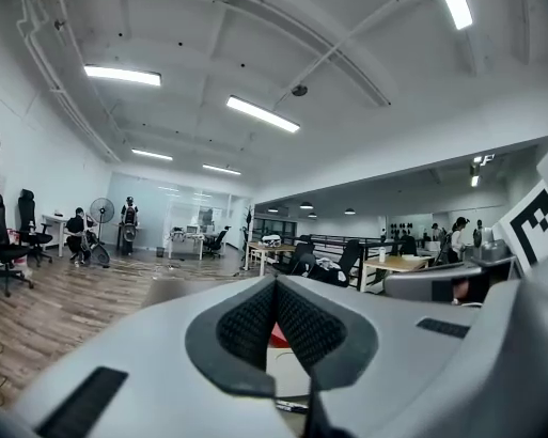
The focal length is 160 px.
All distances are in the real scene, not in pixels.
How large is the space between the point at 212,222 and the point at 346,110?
16.477ft

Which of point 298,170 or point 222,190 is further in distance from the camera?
point 222,190

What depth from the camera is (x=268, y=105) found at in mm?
2738

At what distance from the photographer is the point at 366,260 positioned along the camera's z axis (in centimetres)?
245.8

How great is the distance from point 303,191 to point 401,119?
2.482 metres

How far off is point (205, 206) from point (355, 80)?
523.6cm

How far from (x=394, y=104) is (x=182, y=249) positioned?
20.312ft

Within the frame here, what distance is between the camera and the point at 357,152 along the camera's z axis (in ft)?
8.439

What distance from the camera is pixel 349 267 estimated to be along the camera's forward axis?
7.690 feet

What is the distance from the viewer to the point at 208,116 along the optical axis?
10.461ft

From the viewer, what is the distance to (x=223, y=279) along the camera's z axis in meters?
3.189

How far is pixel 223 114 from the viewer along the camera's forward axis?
122.30 inches

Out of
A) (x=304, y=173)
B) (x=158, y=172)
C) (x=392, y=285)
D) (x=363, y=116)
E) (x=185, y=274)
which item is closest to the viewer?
(x=392, y=285)

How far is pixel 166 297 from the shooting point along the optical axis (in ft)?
2.309

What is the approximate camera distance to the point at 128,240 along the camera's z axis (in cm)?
322.0

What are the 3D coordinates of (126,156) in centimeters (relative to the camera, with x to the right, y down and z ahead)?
(-476.2, -187.7, 382.0)

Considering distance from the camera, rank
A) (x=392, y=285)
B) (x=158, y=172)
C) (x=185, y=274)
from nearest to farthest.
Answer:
(x=392, y=285) < (x=185, y=274) < (x=158, y=172)

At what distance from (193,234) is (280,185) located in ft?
9.517

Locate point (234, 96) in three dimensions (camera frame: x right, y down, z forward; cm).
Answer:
(-51.0, -155.9, 168.1)

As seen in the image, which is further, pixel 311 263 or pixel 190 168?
pixel 190 168

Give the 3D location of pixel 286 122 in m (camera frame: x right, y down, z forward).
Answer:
(0.196, -1.429, 2.122)

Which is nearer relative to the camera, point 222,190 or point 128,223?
point 128,223

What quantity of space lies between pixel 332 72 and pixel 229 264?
489.4 centimetres
